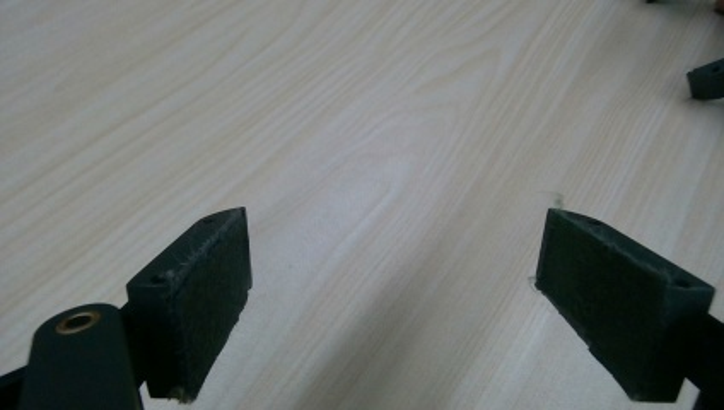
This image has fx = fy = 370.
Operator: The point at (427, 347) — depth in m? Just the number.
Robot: 0.151
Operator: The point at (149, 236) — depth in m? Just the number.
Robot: 0.171
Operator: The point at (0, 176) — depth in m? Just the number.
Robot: 0.186
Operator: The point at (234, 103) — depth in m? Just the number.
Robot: 0.212
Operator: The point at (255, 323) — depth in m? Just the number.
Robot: 0.154
